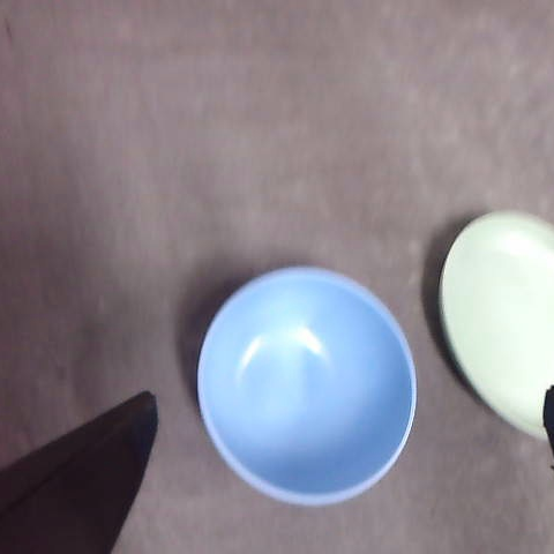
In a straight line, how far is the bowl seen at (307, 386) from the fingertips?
24.5 cm
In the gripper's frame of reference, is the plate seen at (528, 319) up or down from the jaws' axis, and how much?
down 12.7 cm
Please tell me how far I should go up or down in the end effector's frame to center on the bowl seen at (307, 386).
down 12.6 cm
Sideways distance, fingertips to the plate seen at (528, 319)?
right 15.5 cm
